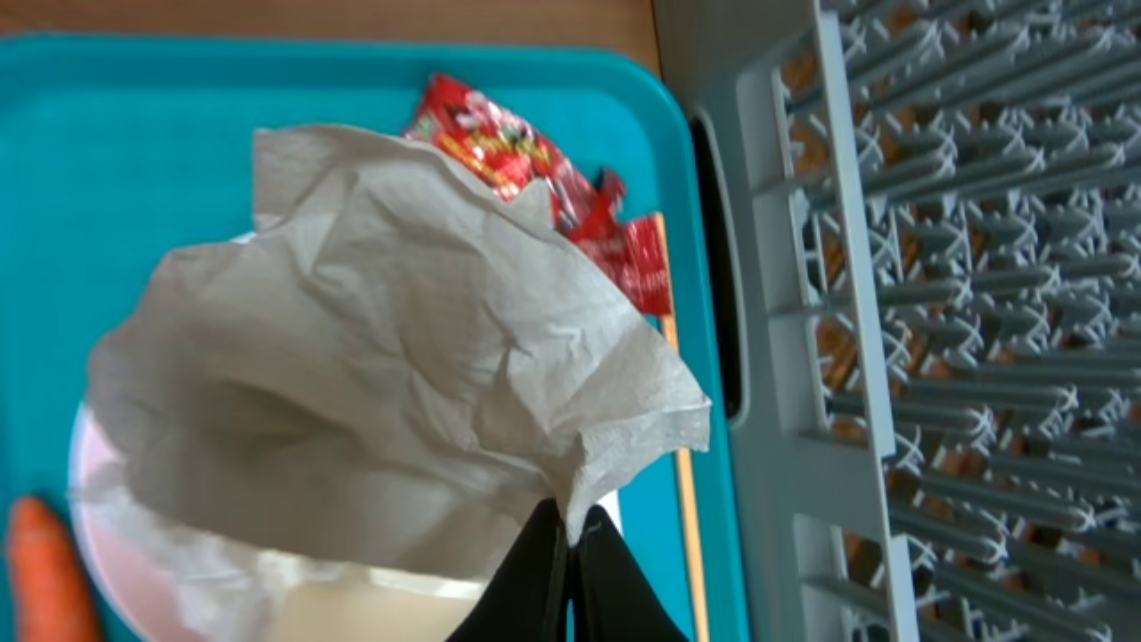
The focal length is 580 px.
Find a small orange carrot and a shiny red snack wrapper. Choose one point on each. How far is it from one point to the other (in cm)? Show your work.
Small orange carrot: pixel (61, 578), depth ≈ 20.3 cm
Shiny red snack wrapper: pixel (482, 134), depth ≈ 24.1 cm
Offset in the image plane ≈ 22.1 cm
Depth offset = 24.1 − 20.3 = 3.8 cm
Straight-line distance = √(offset in the image plane² + depth offset²) = √(22.1² + 3.8²) = 22.4 cm
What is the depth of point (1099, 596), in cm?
33.5
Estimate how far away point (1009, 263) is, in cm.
33.9
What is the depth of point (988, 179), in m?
0.324
